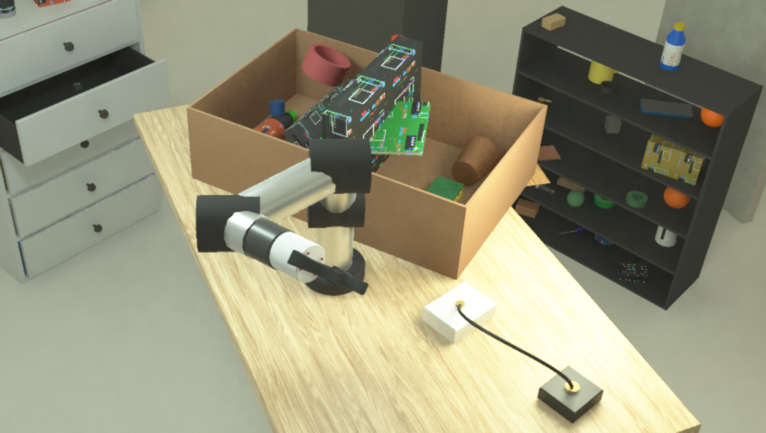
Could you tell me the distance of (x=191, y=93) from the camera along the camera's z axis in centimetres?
404.0

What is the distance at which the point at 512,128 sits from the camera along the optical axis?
206.9cm

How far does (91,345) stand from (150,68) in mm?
834

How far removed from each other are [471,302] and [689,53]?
2.226m

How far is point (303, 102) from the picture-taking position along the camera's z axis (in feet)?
7.472

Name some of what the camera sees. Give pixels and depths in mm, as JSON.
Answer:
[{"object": "cup", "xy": [475, 161], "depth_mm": 2006}]

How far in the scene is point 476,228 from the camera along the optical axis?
1.828 metres

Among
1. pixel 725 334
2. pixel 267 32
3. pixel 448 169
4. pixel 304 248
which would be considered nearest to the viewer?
pixel 304 248

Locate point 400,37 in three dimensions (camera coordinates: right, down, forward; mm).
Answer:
(36, -366, 2016)

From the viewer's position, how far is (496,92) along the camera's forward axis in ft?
6.694

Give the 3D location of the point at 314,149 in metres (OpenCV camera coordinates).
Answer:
(-0.107, -0.106, 1.551)

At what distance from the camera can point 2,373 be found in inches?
110.38

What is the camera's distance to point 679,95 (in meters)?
2.783

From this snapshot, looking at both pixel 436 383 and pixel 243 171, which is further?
pixel 243 171

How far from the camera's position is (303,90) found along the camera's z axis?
2.292 meters

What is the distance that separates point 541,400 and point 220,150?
2.607ft

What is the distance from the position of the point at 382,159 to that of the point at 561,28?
4.181 feet
